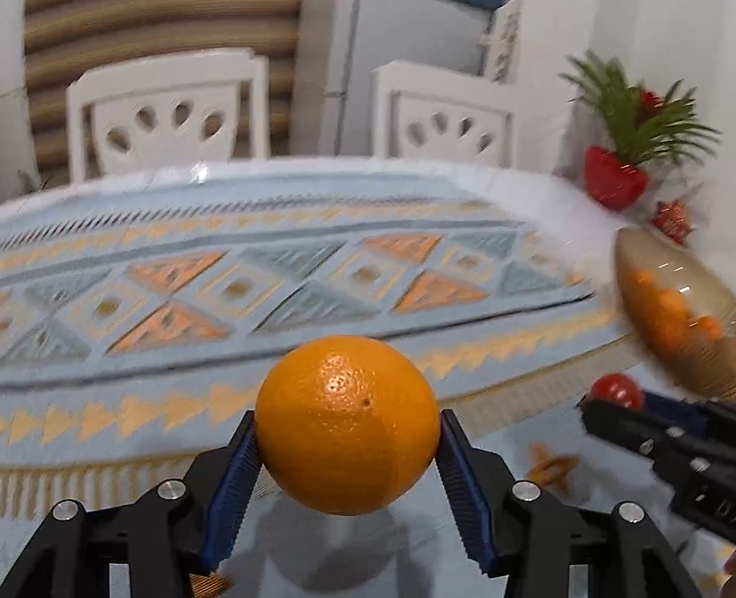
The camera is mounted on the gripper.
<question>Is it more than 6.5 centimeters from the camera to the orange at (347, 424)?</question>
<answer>yes</answer>
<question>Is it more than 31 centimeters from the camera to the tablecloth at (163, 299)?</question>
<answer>no</answer>
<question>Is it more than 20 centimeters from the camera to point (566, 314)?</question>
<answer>yes</answer>
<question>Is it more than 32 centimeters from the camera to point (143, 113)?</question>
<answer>yes</answer>
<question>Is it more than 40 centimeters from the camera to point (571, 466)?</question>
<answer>no</answer>
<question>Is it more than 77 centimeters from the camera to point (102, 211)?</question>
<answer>no</answer>
